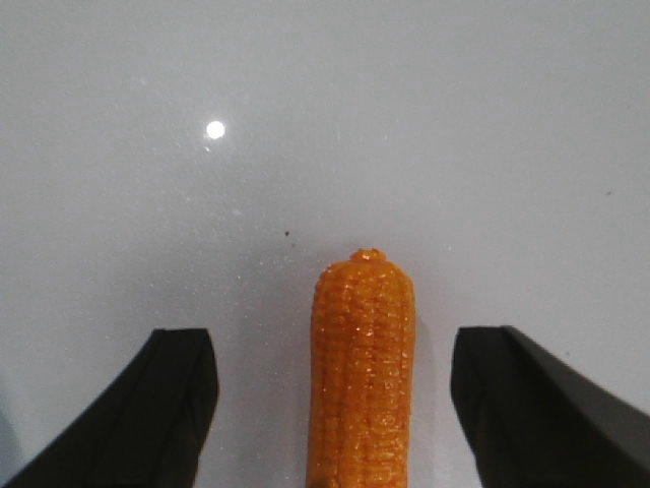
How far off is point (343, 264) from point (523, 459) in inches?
5.44

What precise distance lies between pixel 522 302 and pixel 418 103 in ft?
0.39

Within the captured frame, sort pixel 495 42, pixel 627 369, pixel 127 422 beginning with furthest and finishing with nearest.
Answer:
pixel 495 42, pixel 627 369, pixel 127 422

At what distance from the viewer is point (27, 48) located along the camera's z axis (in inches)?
11.45

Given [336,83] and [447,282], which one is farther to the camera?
[336,83]

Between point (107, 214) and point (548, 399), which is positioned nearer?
point (548, 399)

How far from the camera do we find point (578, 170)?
0.26 meters

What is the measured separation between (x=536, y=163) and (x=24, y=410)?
0.28 meters

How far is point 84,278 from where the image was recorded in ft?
0.82

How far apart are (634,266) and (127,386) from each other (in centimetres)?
24.5

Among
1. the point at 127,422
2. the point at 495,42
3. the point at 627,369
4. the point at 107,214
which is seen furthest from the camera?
the point at 495,42

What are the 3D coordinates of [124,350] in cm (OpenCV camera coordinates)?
(-9.4, 5.6, 24.0)

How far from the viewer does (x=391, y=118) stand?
272 mm

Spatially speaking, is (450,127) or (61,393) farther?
(450,127)

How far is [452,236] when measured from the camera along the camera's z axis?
25.3 cm

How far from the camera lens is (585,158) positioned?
0.26 meters

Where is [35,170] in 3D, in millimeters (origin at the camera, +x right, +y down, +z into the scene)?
(-152, -33, 268)

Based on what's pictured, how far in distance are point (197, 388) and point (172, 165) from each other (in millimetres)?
192

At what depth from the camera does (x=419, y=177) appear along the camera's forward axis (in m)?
0.26

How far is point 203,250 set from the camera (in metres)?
0.25

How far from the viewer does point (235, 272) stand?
0.820 feet

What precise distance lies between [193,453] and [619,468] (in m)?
0.07

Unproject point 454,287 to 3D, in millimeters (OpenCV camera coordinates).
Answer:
(65, 27, 245)
